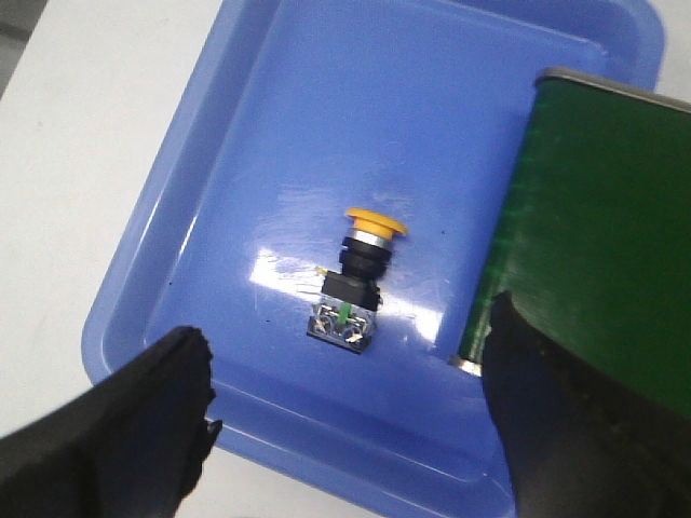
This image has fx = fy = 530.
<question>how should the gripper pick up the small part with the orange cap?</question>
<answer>Close the jaws gently across its narrow black body and lift it straight up.</answer>
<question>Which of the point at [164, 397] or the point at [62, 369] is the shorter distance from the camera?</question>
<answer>The point at [164, 397].</answer>
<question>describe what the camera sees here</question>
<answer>Two dark gripper fingers reach over a blue tray holding a small black part with an orange top and a dark green panel on the right.</answer>
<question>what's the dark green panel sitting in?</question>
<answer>the blue tray</answer>
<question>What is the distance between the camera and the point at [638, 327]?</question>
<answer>0.244 metres.</answer>
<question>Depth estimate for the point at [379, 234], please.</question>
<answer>0.296 metres.</answer>
